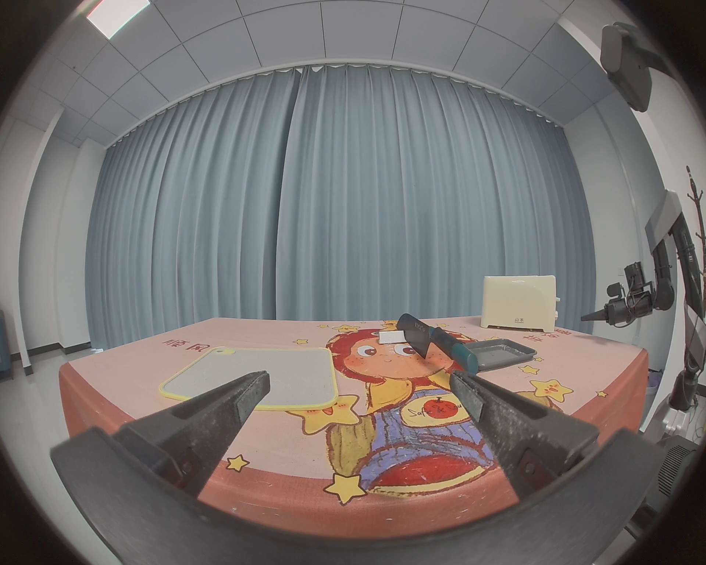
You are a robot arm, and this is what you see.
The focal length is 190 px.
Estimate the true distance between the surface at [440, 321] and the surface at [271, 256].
My estimate is 995mm.
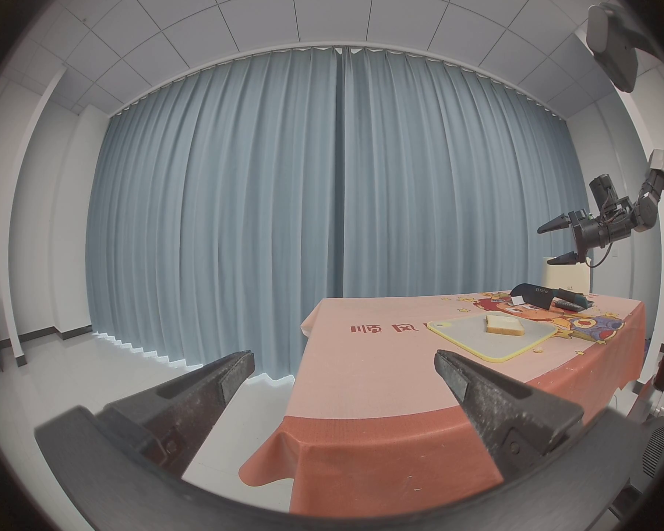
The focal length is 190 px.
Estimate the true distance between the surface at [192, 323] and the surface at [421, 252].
My estimate is 1739mm.
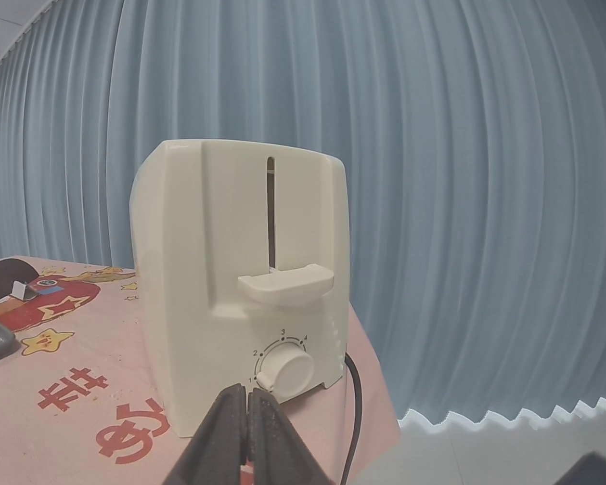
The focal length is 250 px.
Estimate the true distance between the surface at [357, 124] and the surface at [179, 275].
My estimate is 913mm.
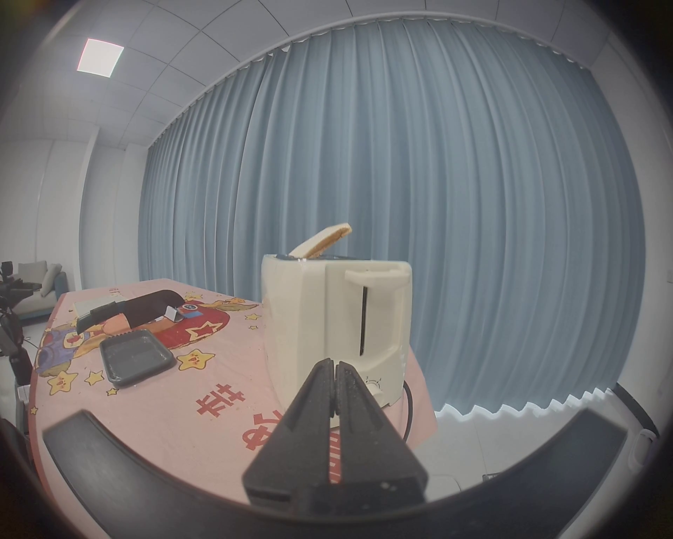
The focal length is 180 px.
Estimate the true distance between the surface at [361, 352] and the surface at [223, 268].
My estimate is 1434mm.
